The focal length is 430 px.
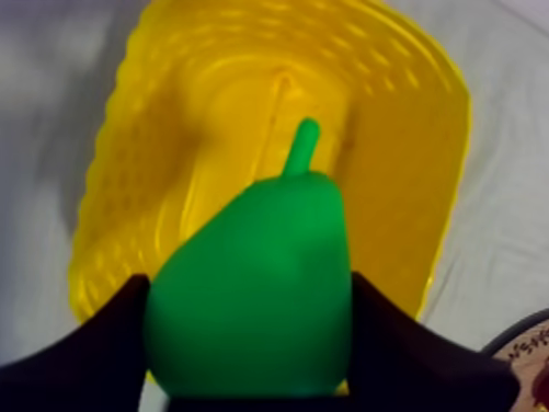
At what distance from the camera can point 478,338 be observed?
1.197 ft

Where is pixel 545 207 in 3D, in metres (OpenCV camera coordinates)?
(0.270, 0.001, 0.360)

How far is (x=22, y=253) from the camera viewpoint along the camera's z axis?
0.931 feet

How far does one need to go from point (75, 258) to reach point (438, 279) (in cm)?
29.2

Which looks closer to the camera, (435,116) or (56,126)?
(435,116)

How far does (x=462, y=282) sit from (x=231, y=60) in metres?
0.272

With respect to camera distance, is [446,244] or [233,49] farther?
[446,244]

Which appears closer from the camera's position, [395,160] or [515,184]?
[395,160]

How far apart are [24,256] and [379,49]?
29.1 cm

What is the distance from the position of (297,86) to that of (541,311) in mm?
338

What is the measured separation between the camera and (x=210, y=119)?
11.54 inches

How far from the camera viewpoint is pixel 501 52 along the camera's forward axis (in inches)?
12.97

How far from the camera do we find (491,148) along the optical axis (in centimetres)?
34.0

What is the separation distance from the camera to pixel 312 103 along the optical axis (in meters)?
0.306

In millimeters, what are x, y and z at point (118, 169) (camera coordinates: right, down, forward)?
(-78, -19, 202)

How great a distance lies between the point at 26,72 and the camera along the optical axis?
267 millimetres

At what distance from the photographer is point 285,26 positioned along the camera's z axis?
244 millimetres
